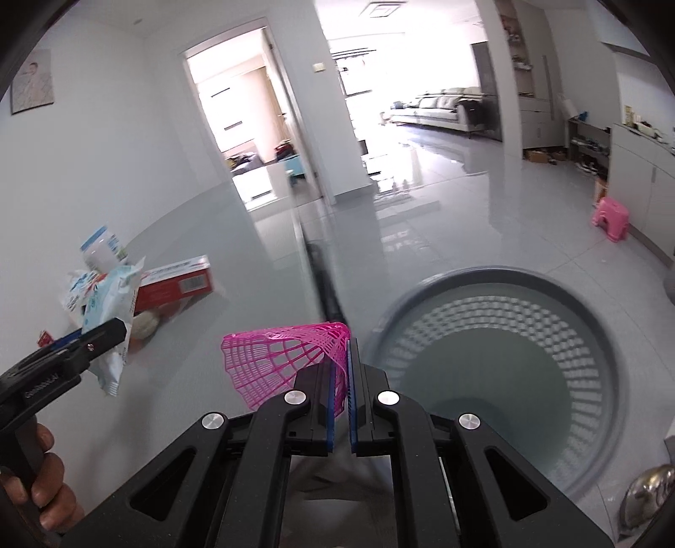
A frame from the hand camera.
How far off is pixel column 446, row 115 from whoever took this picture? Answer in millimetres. Maybe 3579 millimetres.
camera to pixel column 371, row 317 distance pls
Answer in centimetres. Estimated at 123.6 centimetres.
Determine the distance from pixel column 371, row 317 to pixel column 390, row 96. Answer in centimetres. Roughly 642.7 centimetres.
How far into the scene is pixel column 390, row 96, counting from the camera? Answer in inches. About 202.9 inches from the camera.
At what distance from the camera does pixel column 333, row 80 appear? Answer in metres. Close to 1.688 metres.
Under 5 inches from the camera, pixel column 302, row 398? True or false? true
